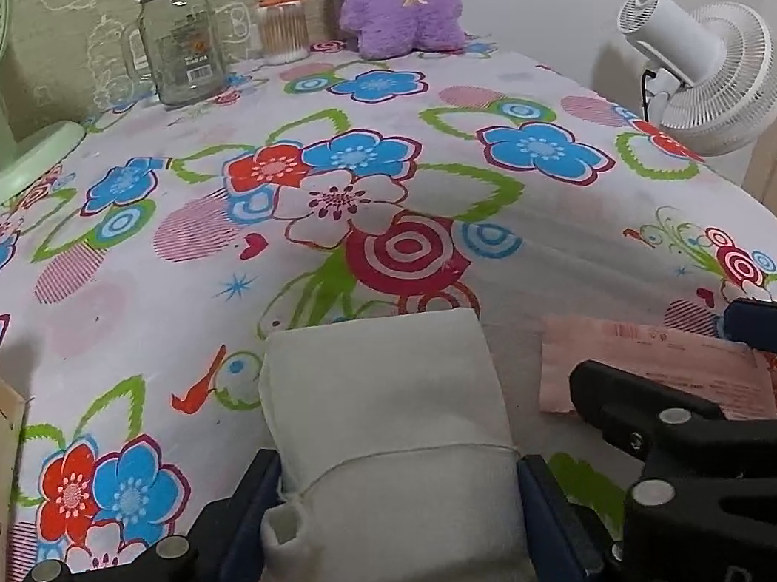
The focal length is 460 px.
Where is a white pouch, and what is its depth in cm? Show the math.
Location: (391, 462)
Opposite edges: (281, 483), (518, 455)
Apparent size = √((518 − 281)² + (483 − 455)²) = 239 px
Real size ≈ 5.7 cm
Distance from the camera = focal length × real size ÷ apparent size = 460 × 5.7 ÷ 239 = 11.0 cm
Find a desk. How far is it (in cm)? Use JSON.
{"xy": [541, 210], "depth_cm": 20.5}
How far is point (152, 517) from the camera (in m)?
0.121
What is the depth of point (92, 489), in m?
0.127
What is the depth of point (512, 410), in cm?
13.9
